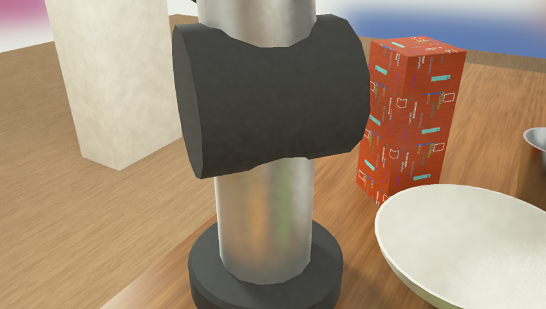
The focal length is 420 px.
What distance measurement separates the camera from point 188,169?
2.20 meters

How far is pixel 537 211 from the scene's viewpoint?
0.43 metres

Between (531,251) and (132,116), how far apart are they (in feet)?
6.62

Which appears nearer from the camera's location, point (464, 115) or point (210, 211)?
point (464, 115)

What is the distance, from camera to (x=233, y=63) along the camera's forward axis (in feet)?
0.86

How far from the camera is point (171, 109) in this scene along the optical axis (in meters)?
2.40

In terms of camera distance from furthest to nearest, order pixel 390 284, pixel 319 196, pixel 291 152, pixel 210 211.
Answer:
pixel 210 211, pixel 319 196, pixel 390 284, pixel 291 152

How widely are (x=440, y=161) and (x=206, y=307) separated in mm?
313

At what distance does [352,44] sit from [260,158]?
0.330 ft

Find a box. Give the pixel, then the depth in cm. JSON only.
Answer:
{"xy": [407, 114], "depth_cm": 45.1}

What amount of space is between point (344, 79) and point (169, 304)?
255 millimetres

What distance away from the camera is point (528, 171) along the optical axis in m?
0.48

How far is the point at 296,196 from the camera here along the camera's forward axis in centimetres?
32.8

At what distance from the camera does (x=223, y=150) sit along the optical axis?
27.3cm

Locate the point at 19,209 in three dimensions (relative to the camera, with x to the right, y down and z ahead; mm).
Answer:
(-1127, 245, 1888)

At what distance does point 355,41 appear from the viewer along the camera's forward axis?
0.957ft

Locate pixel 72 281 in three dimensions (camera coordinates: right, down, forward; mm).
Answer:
(-710, 450, 1501)

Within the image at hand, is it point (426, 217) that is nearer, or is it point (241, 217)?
point (241, 217)
